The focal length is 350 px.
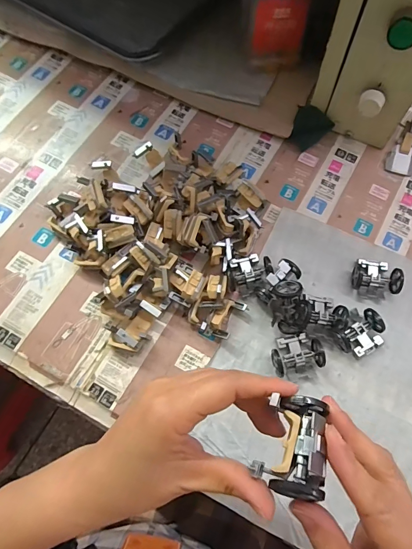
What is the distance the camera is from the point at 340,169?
42.4 centimetres

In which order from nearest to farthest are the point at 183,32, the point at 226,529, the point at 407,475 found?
1. the point at 407,475
2. the point at 226,529
3. the point at 183,32

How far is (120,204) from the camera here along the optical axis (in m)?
0.38

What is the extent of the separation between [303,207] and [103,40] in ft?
1.12

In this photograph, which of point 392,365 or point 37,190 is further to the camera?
point 37,190

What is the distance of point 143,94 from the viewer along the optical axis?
1.551 feet

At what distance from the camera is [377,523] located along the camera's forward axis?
0.16 m

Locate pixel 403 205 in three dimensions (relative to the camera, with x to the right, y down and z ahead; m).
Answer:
(0.238, -0.083, 0.403)

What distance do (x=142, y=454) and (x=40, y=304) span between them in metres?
0.25

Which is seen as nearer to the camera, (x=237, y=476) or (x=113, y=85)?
(x=237, y=476)

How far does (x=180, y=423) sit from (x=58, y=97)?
459 millimetres

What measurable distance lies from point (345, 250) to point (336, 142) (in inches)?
5.98

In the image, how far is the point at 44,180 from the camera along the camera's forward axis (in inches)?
17.03

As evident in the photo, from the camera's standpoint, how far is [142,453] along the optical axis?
0.18m

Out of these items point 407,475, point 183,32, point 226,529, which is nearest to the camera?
point 407,475

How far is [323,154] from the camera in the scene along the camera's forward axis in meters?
0.43

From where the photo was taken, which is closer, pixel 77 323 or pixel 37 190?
pixel 77 323

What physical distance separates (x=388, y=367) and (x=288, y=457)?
8.46 inches

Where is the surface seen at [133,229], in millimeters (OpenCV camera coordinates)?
(-73, -46, 369)

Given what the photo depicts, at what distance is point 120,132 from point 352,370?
390 mm

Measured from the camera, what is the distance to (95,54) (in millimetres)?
489

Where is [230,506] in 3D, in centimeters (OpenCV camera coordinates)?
(2.3, 20.7, 30.7)

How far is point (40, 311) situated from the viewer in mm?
376
